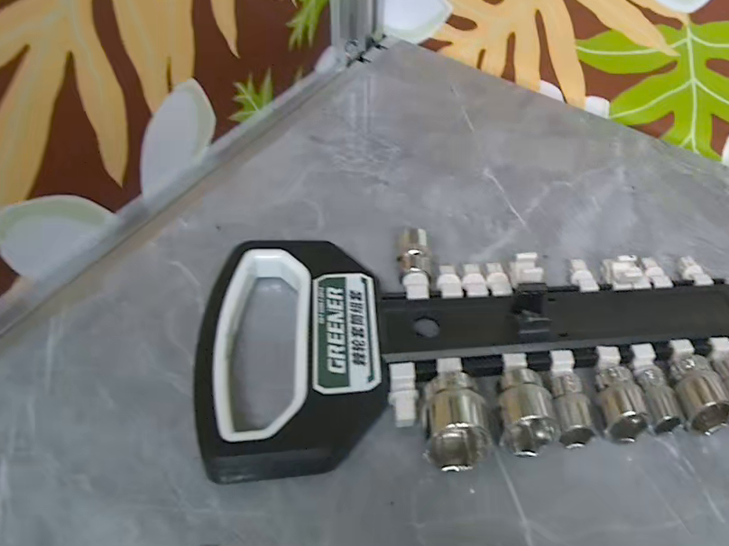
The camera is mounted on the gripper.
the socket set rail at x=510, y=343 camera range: 0.311 metres.
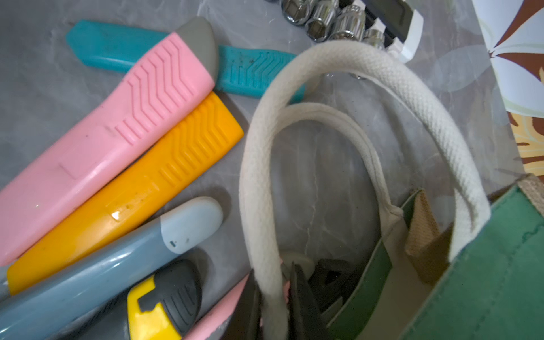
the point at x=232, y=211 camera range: 0.137 metres.
